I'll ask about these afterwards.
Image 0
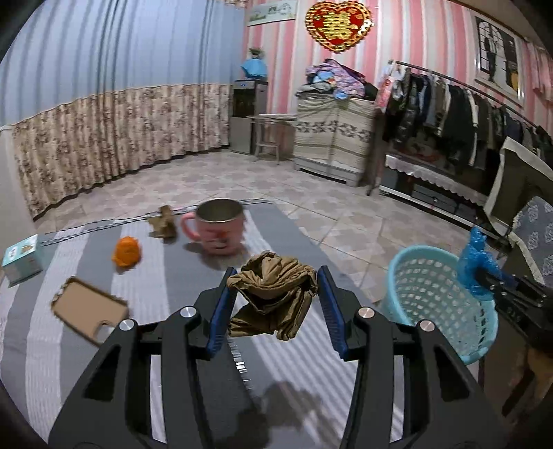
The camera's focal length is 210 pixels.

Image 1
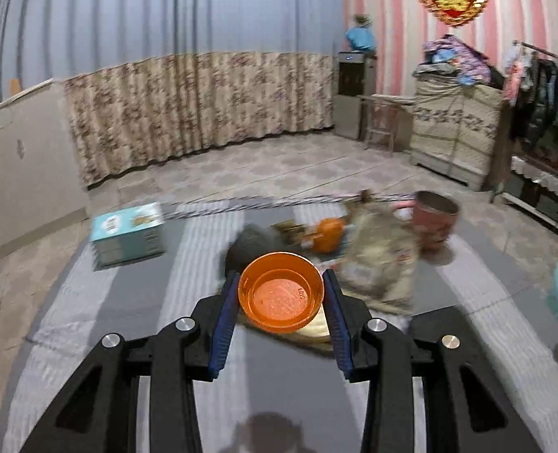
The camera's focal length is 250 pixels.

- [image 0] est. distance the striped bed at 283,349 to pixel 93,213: 181 cm.
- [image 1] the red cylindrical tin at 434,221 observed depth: 30 cm.
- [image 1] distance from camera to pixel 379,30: 206 cm.
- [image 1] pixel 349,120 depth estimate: 263 cm.
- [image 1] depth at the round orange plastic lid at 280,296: 11 cm.
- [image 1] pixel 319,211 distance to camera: 42 cm.
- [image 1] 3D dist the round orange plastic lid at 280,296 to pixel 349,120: 292 cm.
